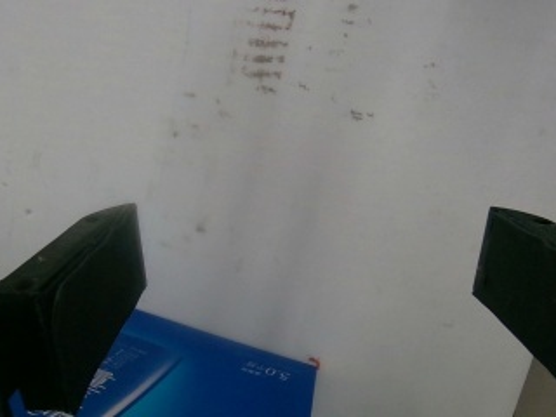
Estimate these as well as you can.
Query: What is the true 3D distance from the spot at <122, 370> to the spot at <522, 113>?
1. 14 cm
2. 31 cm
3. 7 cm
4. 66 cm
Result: 2.
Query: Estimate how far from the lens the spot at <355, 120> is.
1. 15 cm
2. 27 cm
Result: 2.
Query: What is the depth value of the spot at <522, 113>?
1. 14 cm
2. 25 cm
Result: 2.
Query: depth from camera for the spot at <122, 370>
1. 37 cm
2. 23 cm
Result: 2.
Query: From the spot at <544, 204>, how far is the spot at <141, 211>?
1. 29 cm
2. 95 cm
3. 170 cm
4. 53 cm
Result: 1.
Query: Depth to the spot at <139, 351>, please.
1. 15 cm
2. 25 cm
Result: 2.
